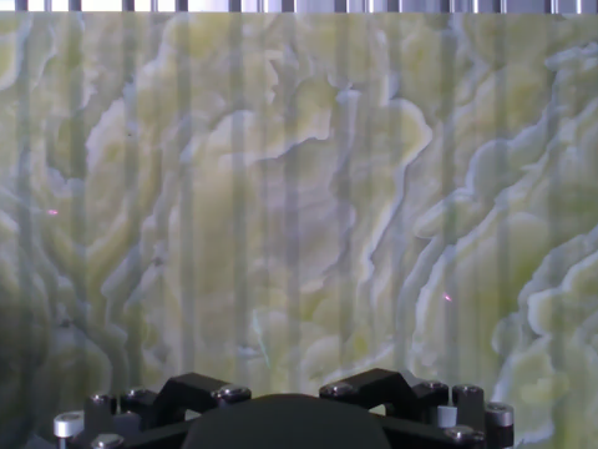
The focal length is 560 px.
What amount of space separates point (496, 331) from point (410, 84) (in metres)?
0.195

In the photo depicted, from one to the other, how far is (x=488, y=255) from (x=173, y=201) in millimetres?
238

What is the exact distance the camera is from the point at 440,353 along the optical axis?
42.2 cm

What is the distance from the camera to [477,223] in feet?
1.385

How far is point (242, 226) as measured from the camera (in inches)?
16.46

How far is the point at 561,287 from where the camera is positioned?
42.4cm

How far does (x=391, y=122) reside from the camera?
42.0 cm

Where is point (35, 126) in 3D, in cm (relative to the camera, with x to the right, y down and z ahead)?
(-19.4, -7.2, 41.4)

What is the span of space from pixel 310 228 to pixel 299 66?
0.397 feet

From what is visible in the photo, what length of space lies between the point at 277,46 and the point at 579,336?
1.025 feet

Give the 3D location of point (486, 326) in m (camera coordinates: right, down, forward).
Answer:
(0.140, 0.076, 0.423)

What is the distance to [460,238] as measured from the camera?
0.422 meters

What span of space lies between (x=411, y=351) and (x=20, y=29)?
0.375 m

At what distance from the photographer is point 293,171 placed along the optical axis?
16.48 inches

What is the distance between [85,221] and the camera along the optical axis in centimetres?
41.5

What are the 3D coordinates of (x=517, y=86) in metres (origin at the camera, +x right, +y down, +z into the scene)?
(0.164, -0.103, 0.423)

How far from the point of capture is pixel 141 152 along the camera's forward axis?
0.416 m

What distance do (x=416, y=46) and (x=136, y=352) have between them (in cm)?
30.8
